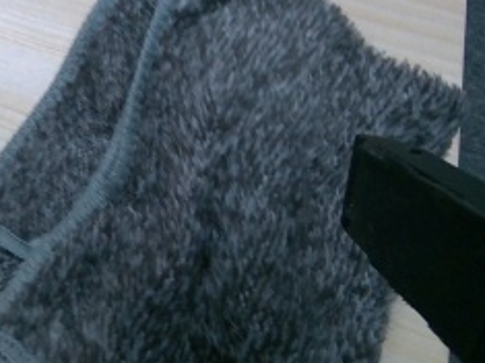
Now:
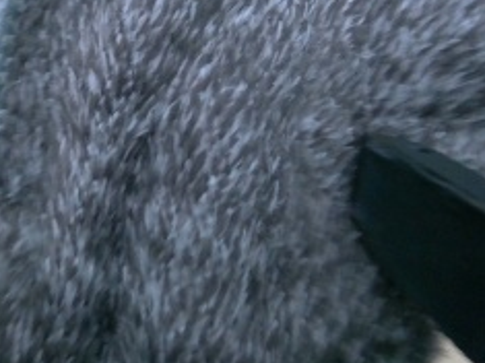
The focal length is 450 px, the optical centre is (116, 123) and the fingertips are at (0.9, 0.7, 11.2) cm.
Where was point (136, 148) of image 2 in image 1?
[219, 161]
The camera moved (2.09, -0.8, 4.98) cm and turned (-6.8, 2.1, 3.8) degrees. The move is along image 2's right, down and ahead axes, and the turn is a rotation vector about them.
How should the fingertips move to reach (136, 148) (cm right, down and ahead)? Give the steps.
Match in image 1: (219, 161)
Lens distortion: small
Without the rotation = (219, 161) rotated by (6.8, -2.1, -3.8) degrees = (202, 101)
Shift in x = 202 - 136 = 66 px
Pixels from centre = 202 - 116 = 86 px
Depth = (focal length · move right - pixels from centre · move ahead) / shift = (450 · 2.09 - 86 · 4.98) / 66 = (940.5 - 428.28) / 66 = 512.22 / 66 = 7.8 cm
Right of the camera = (x - centre x) · depth / focal length = (136 - 116) · 7.8 / 450 = 0.3 cm
Down from the camera = (y - centre y) · depth / focal length = (148 - 123) · 7.8 / 450 = 0.4 cm
From the fingertips = (right, down, depth) - fingertips = (0.3, 0.4, 7.8) - (0.9, 0.7, 11.2) = (-0.6, -0.3, -3.4) cm
Between the fingers? maybe
